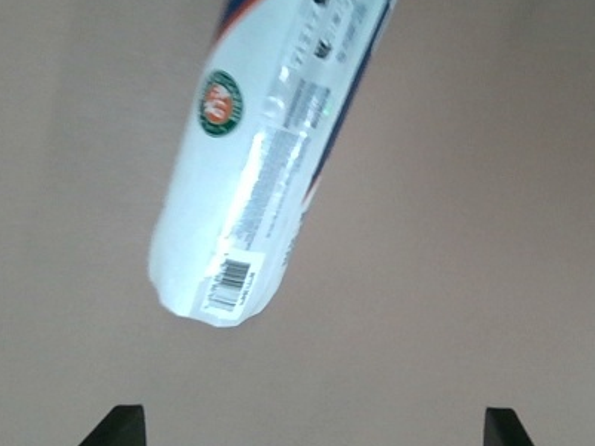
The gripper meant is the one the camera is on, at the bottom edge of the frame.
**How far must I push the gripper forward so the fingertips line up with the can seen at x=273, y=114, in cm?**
around 10.1 cm

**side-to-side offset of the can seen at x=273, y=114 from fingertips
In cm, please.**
left 2.5 cm

